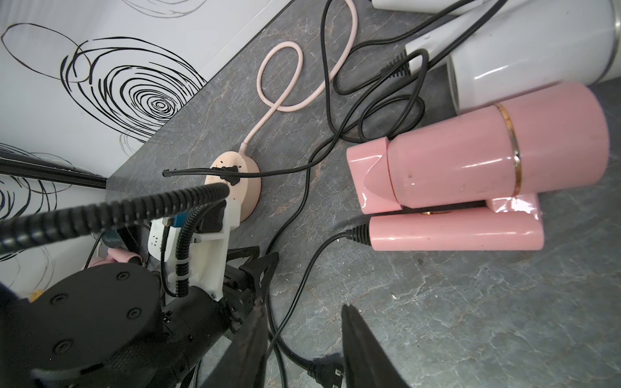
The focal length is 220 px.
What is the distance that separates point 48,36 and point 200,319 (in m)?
0.56

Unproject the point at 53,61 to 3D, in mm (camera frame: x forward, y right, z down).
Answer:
(431, -501, -244)

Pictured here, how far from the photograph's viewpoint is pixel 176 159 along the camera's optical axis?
50.5 centimetres

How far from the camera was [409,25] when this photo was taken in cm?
25.8

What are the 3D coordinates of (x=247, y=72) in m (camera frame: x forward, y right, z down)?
(0.414, -0.108, -0.215)

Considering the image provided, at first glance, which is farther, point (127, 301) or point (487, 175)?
point (487, 175)

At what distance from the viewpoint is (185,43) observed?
44.7 cm

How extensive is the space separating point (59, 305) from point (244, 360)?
0.389 ft

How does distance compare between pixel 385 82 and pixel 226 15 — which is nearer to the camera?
pixel 385 82

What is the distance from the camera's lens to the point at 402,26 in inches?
10.35

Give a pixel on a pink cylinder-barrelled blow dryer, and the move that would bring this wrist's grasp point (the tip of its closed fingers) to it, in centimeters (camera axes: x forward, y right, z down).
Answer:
[470,154], offset (5.9, 11.8, -7.6)

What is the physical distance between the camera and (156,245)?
43.1 centimetres

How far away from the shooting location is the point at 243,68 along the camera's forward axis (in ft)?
1.39

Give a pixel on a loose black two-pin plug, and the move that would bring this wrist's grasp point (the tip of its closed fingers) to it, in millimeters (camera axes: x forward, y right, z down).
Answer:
(324,370), offset (140, 21, 128)

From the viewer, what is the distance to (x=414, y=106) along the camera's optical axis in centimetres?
24.1

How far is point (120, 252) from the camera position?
516 millimetres

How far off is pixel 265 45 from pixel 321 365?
1.537ft

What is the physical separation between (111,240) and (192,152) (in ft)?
0.91

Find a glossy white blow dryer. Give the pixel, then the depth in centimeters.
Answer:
(537, 56), 14.6 centimeters

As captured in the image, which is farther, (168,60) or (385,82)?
(168,60)
